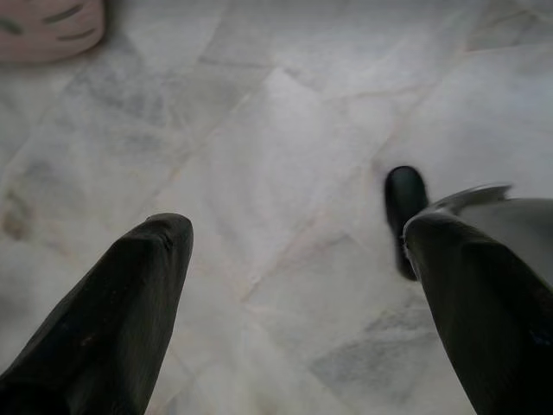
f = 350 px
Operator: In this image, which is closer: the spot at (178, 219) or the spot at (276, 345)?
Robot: spot at (178, 219)
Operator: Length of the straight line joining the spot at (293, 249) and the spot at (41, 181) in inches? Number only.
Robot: 24.1
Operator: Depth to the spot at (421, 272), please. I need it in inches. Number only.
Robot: 3.9
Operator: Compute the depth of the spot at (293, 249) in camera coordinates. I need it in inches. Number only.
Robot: 25.2
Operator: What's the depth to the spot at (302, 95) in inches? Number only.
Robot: 24.3
